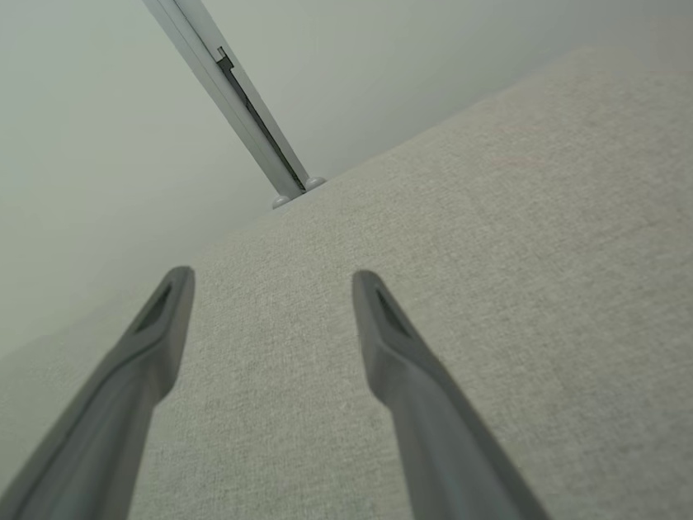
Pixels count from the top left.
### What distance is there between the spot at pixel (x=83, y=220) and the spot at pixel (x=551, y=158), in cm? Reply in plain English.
A straight line from the spot at pixel (x=83, y=220) to the spot at pixel (x=551, y=158) would be 76.4 cm long.

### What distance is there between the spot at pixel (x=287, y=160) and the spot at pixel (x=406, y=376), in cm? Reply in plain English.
A straight line from the spot at pixel (x=287, y=160) to the spot at pixel (x=406, y=376) would be 65.6 cm long.

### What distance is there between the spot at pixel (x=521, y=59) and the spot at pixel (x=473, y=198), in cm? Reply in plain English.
A straight line from the spot at pixel (x=521, y=59) to the spot at pixel (x=473, y=198) would be 45.8 cm long.

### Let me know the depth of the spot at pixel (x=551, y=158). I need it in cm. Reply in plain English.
The camera sees the spot at pixel (x=551, y=158) at a depth of 28.1 cm.

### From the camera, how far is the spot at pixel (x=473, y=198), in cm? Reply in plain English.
The spot at pixel (x=473, y=198) sits 28.3 cm from the camera.

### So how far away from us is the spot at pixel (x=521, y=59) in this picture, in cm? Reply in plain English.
As far as I can tell, the spot at pixel (x=521, y=59) is 62.7 cm from the camera.

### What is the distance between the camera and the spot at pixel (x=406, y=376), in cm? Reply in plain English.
The camera's distance to the spot at pixel (x=406, y=376) comes out to 7.9 cm.

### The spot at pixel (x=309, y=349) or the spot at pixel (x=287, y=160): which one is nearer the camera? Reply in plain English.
Looking at the spot at pixel (x=309, y=349) and the spot at pixel (x=287, y=160), what sits nearer the lens is the spot at pixel (x=309, y=349).

